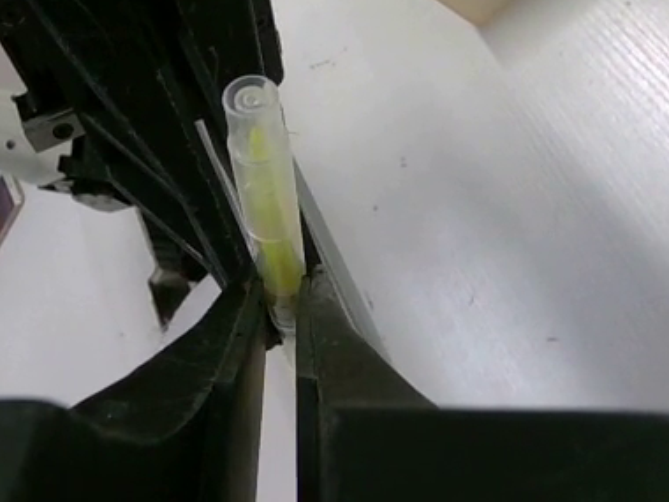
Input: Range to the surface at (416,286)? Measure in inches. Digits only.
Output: 19.2
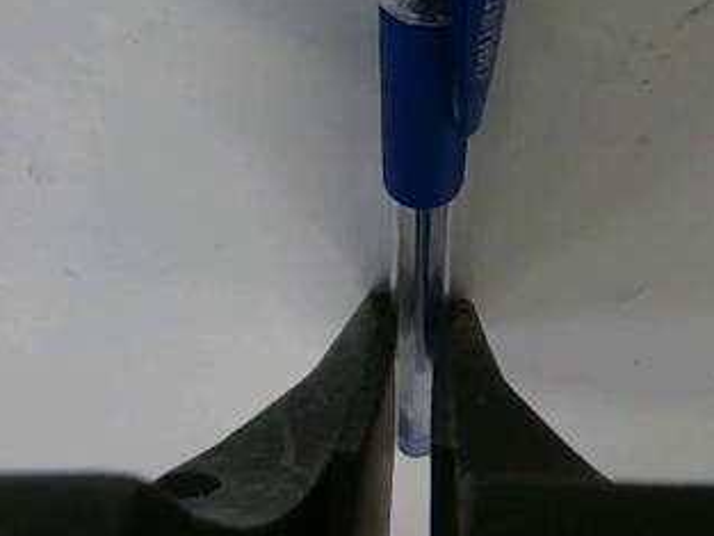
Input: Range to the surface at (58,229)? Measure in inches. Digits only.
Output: 5.2
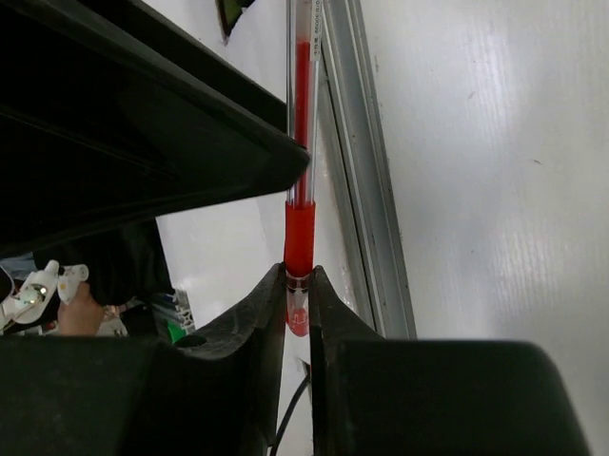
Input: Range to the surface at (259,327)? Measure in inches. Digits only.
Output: 3.3
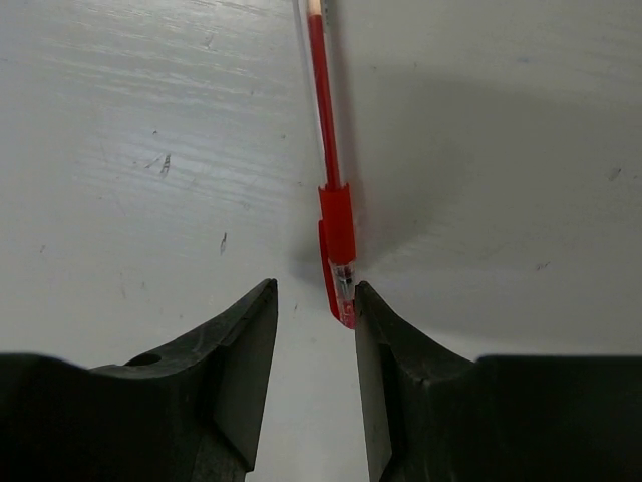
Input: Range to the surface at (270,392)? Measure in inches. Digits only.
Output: 8.5
